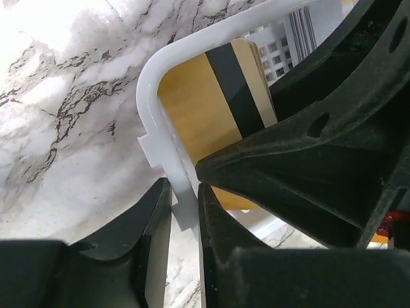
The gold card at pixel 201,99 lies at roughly 14.8 centimeters from the camera.
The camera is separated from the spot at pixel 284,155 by 12.1 centimeters.
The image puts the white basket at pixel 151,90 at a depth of 12.5 centimeters.
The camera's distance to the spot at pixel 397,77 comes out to 6.9 centimeters.
